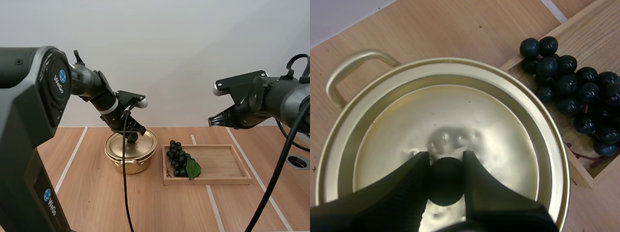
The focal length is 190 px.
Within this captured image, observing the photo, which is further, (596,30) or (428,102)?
(596,30)

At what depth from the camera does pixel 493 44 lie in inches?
9.24

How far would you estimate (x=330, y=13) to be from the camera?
220 mm

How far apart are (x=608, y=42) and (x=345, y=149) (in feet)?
1.022

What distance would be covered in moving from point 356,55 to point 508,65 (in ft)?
0.476

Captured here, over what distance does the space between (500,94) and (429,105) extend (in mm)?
55

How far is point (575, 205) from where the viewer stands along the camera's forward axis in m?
0.212

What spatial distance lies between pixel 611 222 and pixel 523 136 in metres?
0.174

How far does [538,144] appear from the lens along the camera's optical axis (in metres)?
0.143

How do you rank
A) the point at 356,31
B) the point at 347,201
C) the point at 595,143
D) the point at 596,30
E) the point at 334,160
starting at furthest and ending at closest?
1. the point at 596,30
2. the point at 356,31
3. the point at 595,143
4. the point at 334,160
5. the point at 347,201

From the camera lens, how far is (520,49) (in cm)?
19.9

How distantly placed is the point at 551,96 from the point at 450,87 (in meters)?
0.109

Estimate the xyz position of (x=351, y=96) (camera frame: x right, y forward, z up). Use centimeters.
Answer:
(-13.0, 20.8, 2.1)

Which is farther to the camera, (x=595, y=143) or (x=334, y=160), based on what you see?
(x=595, y=143)

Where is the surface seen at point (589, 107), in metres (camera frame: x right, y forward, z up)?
(0.124, 0.192, 0.008)

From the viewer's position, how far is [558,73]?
192mm

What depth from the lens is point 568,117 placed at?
0.219 meters

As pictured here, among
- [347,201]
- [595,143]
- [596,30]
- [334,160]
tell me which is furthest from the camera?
[596,30]

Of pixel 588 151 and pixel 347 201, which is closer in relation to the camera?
pixel 347 201

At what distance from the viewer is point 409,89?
0.461 ft

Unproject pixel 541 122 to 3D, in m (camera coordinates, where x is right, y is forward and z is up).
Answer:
(0.055, 0.141, -0.005)

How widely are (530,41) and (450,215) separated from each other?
175mm

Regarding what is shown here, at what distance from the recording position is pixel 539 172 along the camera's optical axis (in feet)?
0.469
